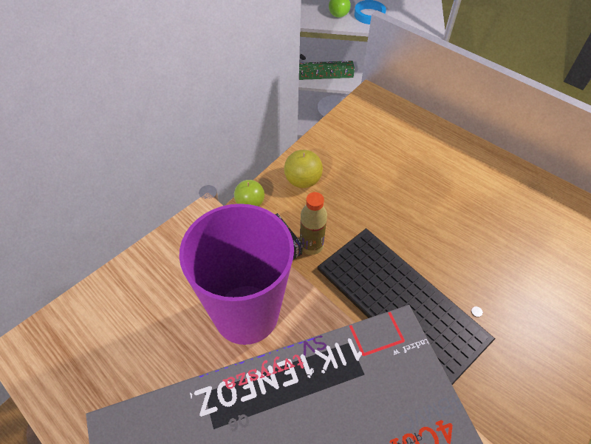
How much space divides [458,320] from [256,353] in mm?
530

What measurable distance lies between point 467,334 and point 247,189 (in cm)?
47.3

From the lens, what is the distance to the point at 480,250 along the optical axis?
3.172ft

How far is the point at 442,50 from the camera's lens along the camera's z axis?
1.059 meters

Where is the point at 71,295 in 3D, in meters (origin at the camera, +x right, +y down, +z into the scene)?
(-0.209, 0.068, 0.470)

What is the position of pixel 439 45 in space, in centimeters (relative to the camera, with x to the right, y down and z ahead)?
(30.1, -36.9, 105.7)

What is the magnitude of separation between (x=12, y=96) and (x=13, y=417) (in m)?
0.493

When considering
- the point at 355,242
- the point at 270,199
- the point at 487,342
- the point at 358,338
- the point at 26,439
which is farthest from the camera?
the point at 270,199

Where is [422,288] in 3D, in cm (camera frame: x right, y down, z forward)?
(22.8, 11.9, 90.1)

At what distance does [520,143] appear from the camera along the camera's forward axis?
1085mm

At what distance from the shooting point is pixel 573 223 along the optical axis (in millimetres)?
1007

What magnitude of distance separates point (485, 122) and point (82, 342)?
37.54 inches

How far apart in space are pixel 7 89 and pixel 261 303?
0.628 meters

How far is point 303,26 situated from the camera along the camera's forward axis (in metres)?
1.627

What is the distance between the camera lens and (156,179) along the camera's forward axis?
116.9 centimetres

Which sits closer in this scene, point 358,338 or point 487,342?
point 358,338

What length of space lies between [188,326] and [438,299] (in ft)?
1.827

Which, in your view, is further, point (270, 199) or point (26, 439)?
point (270, 199)

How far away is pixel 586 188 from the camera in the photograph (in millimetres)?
1052

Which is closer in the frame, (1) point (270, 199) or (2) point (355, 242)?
(2) point (355, 242)

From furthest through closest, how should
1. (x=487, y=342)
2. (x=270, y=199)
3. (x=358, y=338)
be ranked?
1. (x=270, y=199)
2. (x=487, y=342)
3. (x=358, y=338)

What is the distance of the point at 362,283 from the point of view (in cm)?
90.3

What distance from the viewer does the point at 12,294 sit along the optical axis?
0.998 m
